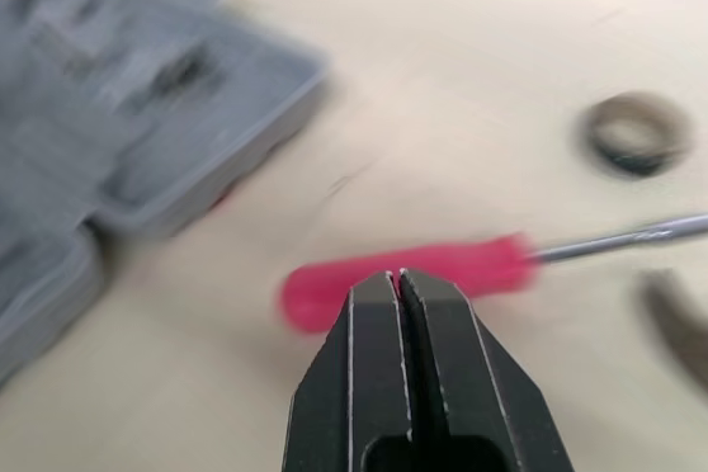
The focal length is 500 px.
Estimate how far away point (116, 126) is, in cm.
21.5
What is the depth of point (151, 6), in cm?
27.1
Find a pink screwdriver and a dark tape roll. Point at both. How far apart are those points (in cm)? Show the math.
Pink screwdriver: at (501, 264), depth ~ 17.3 cm
Dark tape roll: at (636, 131), depth ~ 22.7 cm
Difference across the image ~ 10.0 cm
Depth difference = 22.7 - 17.3 = 5.4 cm
Total distance = sqrt(difference across the image**2 + depth difference**2) = sqrt(10.0**2 + 5.4**2) = 11.4 cm
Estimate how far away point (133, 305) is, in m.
0.17
